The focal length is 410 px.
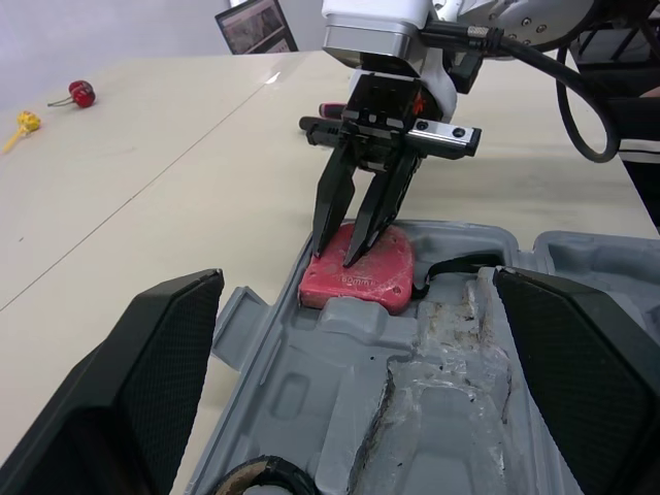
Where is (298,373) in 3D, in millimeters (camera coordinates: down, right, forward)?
(59, -12, 190)

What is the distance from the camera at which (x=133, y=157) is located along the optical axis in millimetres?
432

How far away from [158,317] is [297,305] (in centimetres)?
15.6

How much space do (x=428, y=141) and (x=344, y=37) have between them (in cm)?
6.7

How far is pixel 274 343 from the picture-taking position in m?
0.200

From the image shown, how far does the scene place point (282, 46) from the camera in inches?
38.23

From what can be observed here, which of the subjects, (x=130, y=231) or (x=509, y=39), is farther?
(x=130, y=231)

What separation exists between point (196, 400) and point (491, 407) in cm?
13.2

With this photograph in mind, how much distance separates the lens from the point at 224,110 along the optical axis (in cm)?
51.1

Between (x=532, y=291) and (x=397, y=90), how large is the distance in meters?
0.159

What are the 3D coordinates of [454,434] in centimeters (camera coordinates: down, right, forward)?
(7.5, 5.3, 16.1)

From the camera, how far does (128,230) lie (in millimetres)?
322

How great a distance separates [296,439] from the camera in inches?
6.54

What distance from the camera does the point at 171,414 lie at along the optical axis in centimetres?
7.1

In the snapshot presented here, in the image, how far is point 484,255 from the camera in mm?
231

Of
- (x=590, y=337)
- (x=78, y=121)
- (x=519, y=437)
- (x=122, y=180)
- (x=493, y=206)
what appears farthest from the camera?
(x=78, y=121)

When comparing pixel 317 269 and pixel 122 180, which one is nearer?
pixel 317 269

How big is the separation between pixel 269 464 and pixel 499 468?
8.7 centimetres

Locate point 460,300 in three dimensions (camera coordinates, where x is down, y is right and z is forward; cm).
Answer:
(2.8, 7.4, 21.5)

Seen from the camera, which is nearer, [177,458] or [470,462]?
[177,458]

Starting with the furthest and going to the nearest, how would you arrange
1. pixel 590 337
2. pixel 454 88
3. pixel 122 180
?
pixel 122 180
pixel 454 88
pixel 590 337

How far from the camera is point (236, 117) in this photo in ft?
1.604

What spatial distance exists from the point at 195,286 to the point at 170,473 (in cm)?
3.6
